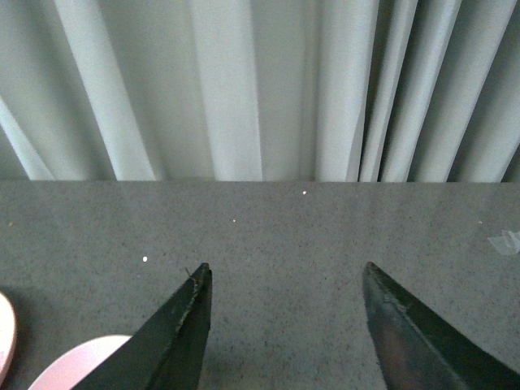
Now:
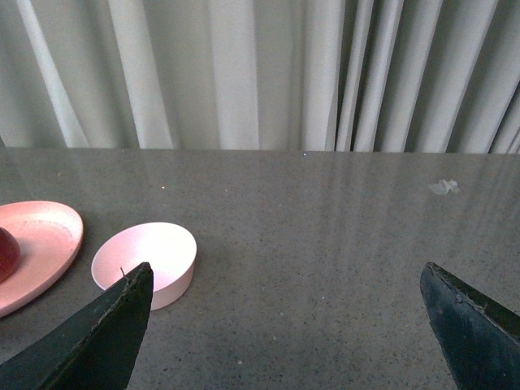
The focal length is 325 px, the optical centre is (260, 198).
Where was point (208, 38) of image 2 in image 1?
[192, 45]
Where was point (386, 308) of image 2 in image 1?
out of view
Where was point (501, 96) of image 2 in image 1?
out of view
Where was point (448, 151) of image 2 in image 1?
[505, 181]
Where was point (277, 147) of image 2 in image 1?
[285, 177]
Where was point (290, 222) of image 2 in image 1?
[307, 308]
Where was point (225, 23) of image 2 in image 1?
[213, 24]
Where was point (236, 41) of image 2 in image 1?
[229, 48]
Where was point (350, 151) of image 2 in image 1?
[378, 182]
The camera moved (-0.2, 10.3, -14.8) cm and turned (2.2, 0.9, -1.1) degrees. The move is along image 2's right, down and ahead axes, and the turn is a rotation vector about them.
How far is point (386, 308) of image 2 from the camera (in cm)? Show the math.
Match in image 1: out of view, so can't triangulate
Depth by eye ≈ 37.0 cm
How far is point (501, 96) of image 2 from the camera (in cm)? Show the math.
Match in image 1: out of view, so can't triangulate
Depth by eye ≈ 61.8 cm
